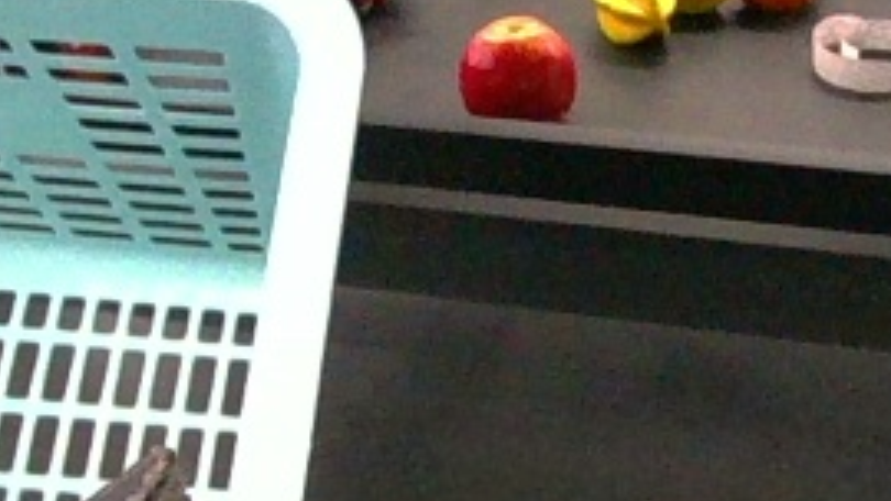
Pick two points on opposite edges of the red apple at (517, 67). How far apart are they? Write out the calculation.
Physical size: about 9.2 cm
Edges: (460, 67), (575, 67)
Size in pixels = 575 - 460 = 115 px
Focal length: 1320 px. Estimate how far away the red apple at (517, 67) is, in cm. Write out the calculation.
Depth = focal length * physical size / size in pixels = 1320 * 9.2 / 115 = 105.6 cm
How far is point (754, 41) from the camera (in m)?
1.201
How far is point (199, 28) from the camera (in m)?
0.358
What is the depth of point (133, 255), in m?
0.508
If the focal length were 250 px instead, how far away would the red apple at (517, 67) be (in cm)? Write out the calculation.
Depth = focal length * physical size / size in pixels = 250 * 9.2 / 115 = 20.0 cm
